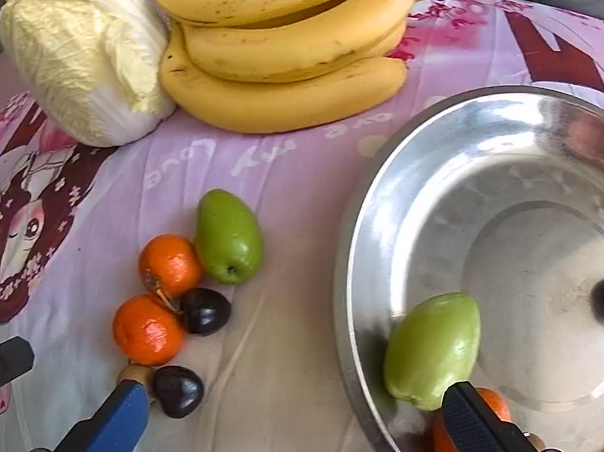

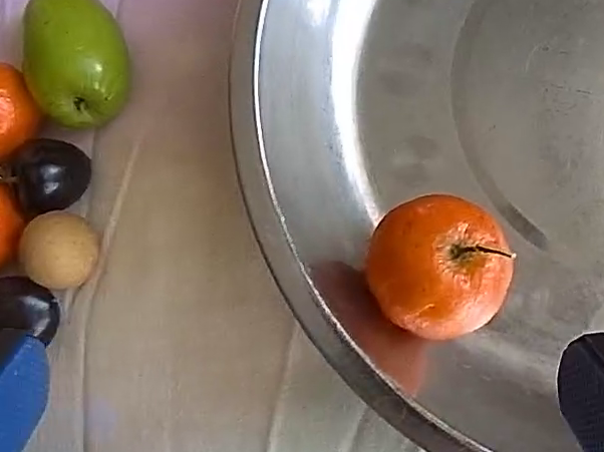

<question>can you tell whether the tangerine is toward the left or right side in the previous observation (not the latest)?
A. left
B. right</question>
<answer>A. left</answer>
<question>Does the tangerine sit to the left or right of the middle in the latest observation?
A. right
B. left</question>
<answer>A. right</answer>
